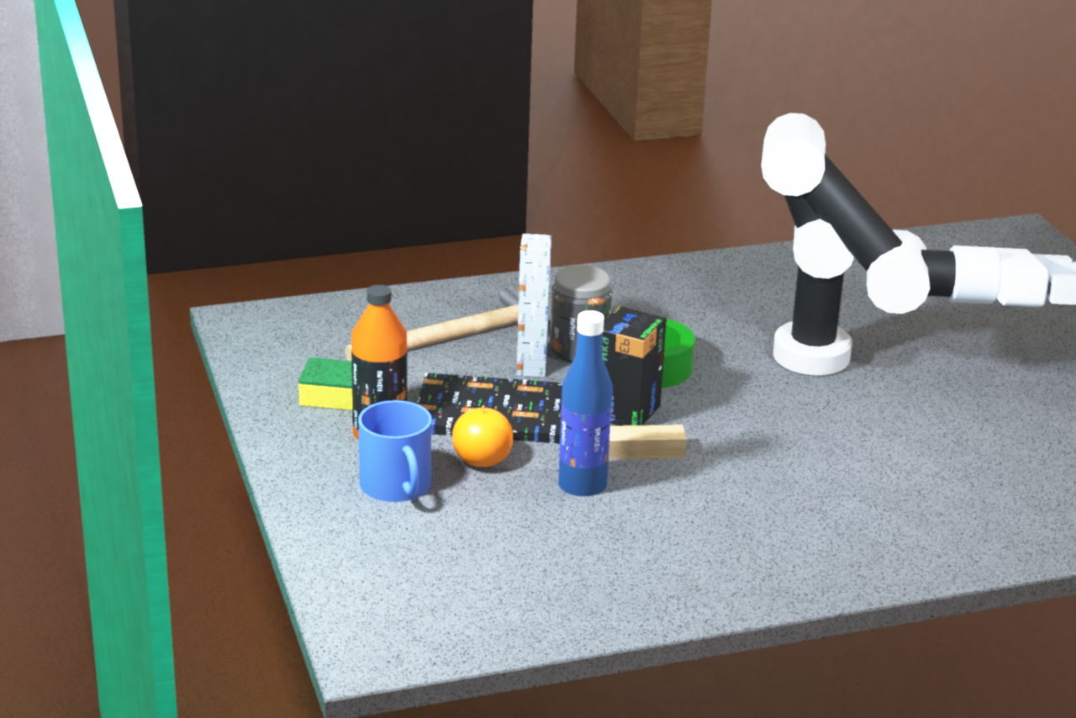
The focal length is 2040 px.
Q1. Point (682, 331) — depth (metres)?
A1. 2.75 m

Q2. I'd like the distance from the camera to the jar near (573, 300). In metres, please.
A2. 2.72 m

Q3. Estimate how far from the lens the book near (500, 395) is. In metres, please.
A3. 2.65 m

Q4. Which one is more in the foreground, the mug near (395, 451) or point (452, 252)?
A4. The mug near (395, 451)

